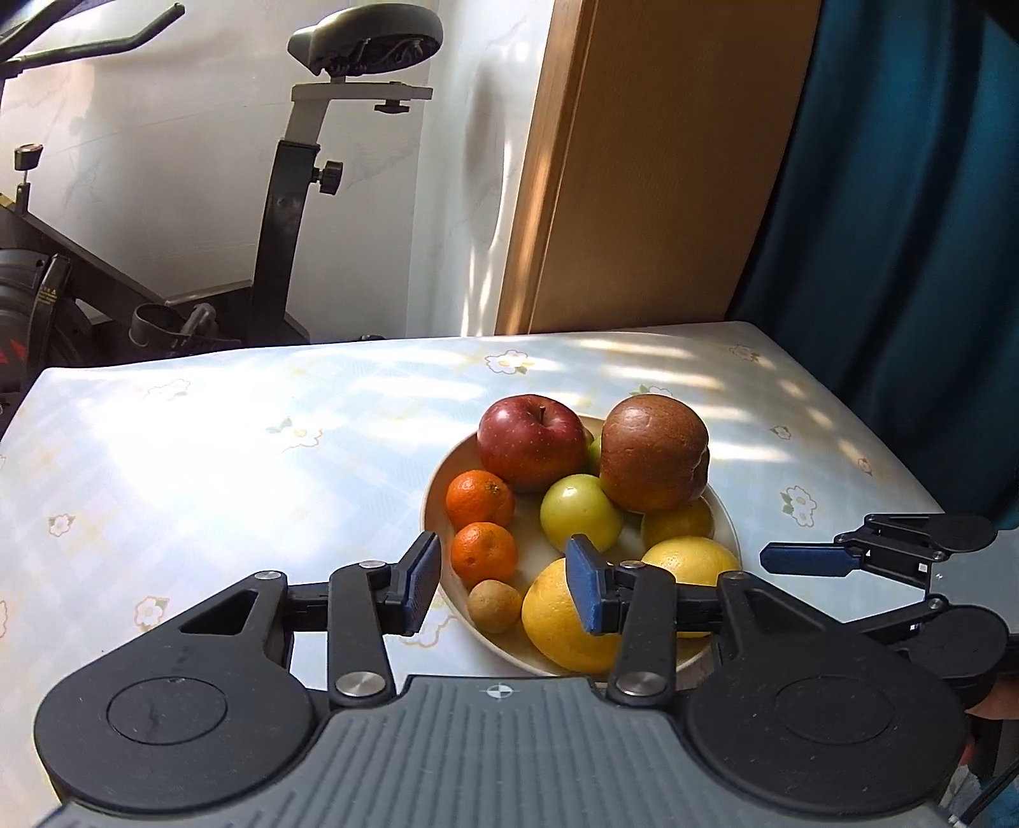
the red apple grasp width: 6.5 cm
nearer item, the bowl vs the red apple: the bowl
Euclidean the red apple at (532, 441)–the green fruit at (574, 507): 4.5 cm
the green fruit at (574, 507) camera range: 25.2 cm
